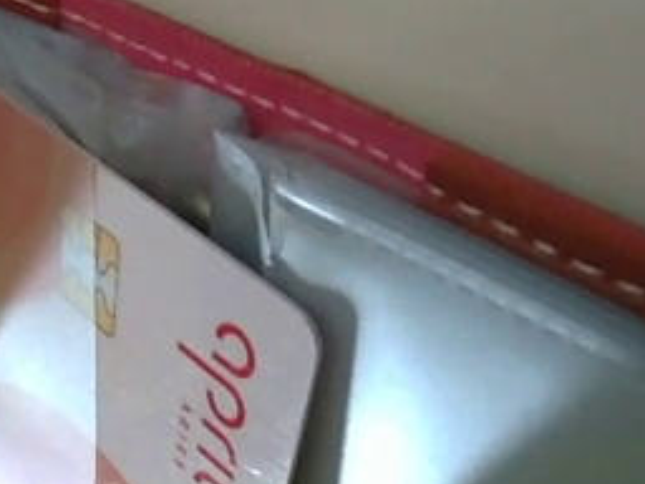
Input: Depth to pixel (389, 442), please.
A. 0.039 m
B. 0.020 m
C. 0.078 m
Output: C.
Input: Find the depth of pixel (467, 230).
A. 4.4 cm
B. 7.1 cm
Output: B.
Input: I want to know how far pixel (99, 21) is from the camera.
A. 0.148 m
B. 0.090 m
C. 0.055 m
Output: B.
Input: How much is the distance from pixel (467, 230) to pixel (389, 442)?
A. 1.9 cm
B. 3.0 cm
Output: A.
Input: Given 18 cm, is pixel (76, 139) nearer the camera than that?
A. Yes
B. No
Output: A.
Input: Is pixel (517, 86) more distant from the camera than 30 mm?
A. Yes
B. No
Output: A.
